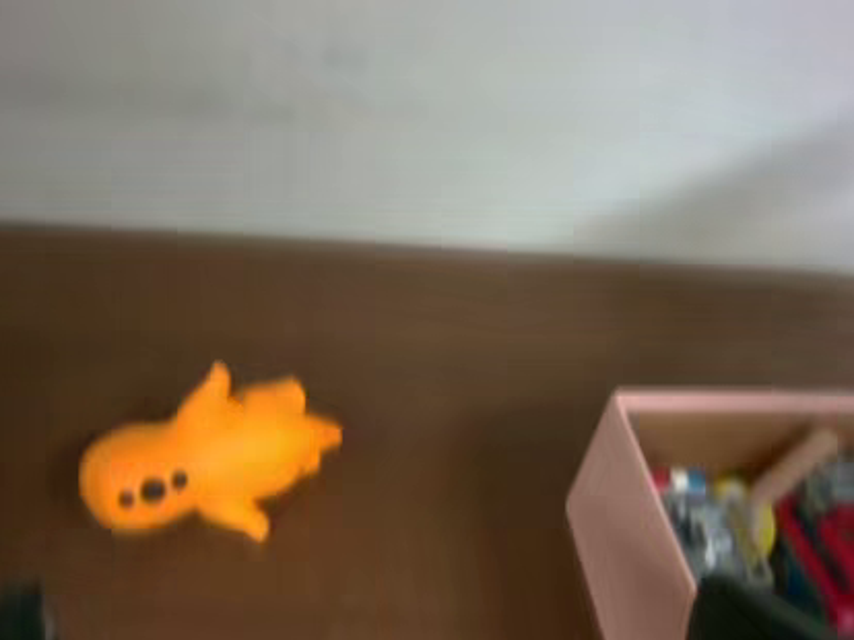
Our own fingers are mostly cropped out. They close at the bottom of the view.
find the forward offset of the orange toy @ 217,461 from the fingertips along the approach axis Something like 247 mm.
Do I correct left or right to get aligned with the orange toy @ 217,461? The orange toy @ 217,461? left.
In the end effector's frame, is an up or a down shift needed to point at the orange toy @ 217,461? Shift down.
